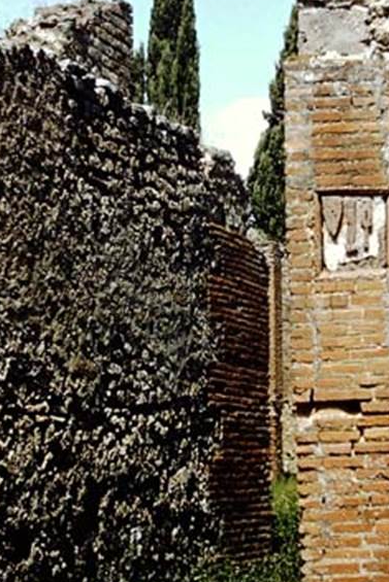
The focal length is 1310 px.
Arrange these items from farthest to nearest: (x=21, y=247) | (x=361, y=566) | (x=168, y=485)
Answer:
(x=168, y=485), (x=21, y=247), (x=361, y=566)

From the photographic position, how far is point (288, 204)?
609cm

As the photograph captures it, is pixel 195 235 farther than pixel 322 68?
Yes

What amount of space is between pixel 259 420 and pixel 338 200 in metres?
6.59

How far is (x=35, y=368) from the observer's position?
357 inches

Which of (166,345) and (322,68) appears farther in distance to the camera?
(166,345)

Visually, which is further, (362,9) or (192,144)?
(192,144)

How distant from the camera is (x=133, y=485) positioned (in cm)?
1020

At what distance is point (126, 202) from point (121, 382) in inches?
56.5

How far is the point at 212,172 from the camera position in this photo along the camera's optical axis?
11737mm

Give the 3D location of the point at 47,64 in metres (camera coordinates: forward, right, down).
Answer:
(9.45, -1.05, -1.64)

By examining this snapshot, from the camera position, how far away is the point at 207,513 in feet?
37.1

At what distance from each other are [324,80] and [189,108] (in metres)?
21.3

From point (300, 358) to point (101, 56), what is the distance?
6355 mm

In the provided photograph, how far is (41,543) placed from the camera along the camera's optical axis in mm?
9042

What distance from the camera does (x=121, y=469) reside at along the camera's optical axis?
1004cm

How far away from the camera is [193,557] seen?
1100 cm

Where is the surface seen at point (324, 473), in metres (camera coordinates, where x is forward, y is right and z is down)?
(5.93, 0.59, 0.83)

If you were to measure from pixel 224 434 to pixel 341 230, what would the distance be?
579 cm

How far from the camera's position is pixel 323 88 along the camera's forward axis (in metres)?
6.21

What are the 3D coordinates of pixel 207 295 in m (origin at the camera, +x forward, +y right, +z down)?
(11.59, 0.12, 0.04)

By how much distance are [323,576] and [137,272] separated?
16.2 feet

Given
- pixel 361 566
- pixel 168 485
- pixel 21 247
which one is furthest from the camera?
pixel 168 485
